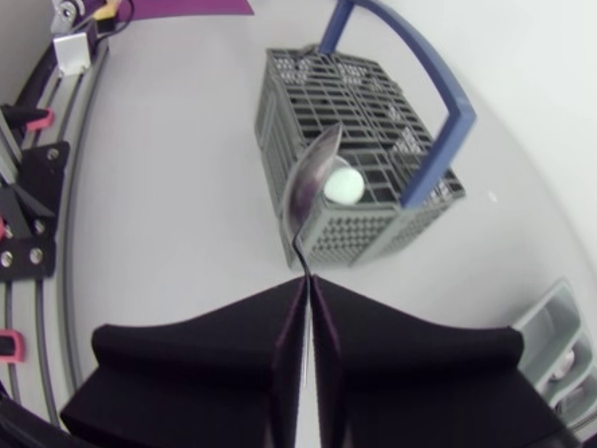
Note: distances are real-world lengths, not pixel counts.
The spot at [192, 140] lies at a distance from the spot at [448, 156] of about 30.4 cm.
Seen from the camera, the spot at [506, 20] lies further off than the spot at [313, 443] by about 29.6 cm.
The spot at [391, 256] appears at a camera distance of 34.3 cm.
The image puts the spot at [448, 156] at a depth of 18.2 cm.
Of the two, the spot at [278, 137] and the spot at [192, 140], the one nearest the camera is the spot at [278, 137].
